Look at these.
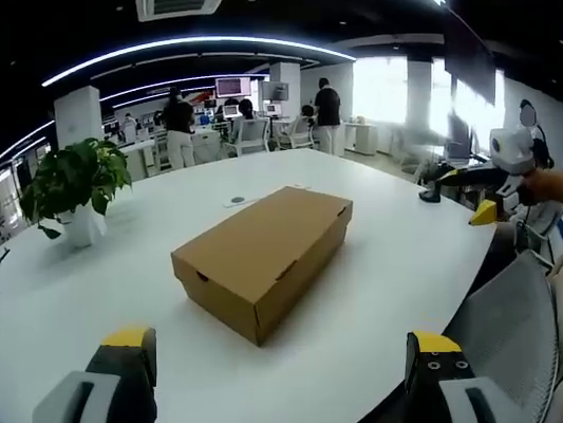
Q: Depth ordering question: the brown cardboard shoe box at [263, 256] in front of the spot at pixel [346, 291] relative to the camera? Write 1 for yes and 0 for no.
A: 1
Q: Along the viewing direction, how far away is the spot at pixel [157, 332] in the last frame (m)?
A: 0.253m.
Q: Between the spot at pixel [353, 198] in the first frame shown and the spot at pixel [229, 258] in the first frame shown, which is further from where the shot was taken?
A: The spot at pixel [353, 198] in the first frame shown.
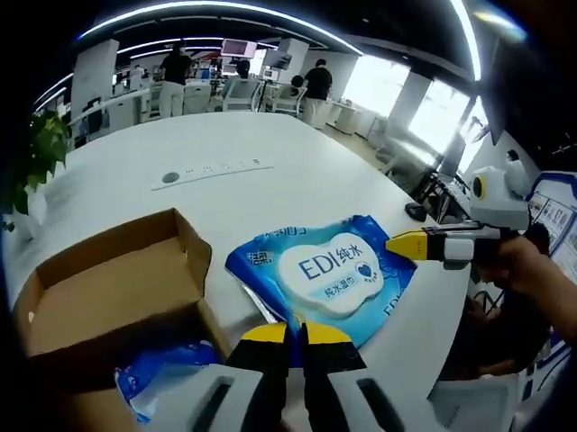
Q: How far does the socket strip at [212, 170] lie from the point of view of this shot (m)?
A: 0.375m.
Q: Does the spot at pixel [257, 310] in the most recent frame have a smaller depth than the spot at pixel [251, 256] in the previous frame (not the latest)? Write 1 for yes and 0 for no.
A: 1
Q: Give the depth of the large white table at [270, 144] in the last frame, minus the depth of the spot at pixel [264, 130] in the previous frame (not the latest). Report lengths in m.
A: -2.227m.
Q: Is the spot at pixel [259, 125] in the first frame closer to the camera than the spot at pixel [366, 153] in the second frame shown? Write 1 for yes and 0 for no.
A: 1
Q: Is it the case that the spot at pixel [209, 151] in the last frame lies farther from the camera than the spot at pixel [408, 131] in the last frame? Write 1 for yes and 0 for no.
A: 0
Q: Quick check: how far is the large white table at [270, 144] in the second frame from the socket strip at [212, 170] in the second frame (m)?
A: 0.245m.
